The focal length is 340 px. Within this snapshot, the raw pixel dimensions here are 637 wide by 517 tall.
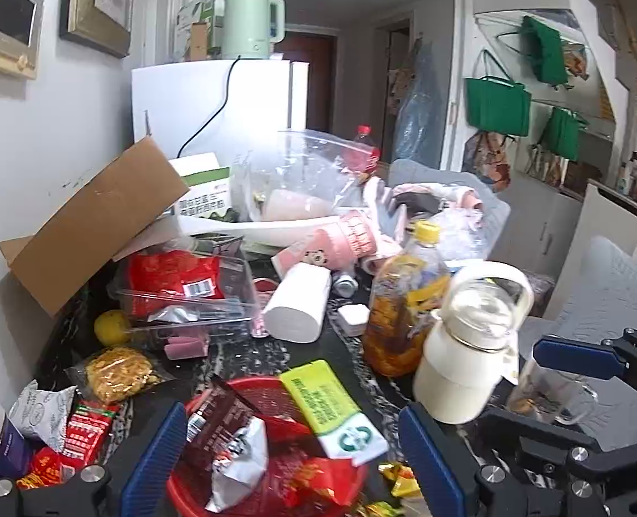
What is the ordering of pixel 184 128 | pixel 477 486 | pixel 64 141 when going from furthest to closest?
pixel 184 128, pixel 64 141, pixel 477 486

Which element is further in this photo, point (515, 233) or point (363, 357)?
point (515, 233)

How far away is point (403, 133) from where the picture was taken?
2.104 metres

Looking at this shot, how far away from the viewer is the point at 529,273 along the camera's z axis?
68.57 inches

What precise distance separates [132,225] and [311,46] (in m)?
3.823

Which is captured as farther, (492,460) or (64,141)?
(64,141)

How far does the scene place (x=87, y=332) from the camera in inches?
17.50

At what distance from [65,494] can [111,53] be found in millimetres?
1082

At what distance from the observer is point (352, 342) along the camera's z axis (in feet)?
1.608

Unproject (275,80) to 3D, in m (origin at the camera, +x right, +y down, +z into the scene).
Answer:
(-0.112, -0.528, 0.904)

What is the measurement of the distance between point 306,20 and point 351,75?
2.673 feet

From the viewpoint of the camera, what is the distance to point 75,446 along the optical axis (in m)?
0.257

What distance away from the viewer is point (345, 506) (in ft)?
0.689

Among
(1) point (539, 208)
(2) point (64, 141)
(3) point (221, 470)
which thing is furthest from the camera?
(1) point (539, 208)

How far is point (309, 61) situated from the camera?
3.423 meters

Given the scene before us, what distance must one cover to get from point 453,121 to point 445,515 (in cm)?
211.0

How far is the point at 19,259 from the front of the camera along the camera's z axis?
28.3cm

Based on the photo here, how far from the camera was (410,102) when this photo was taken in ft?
6.788

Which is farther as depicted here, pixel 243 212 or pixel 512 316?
pixel 243 212

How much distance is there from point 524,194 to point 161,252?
224.4 cm

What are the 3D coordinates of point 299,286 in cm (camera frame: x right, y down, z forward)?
(-2.8, 4.1, 50.1)

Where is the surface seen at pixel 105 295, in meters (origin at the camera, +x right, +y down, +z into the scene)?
(-0.392, 0.056, 0.543)

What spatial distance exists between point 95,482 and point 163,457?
0.084 ft
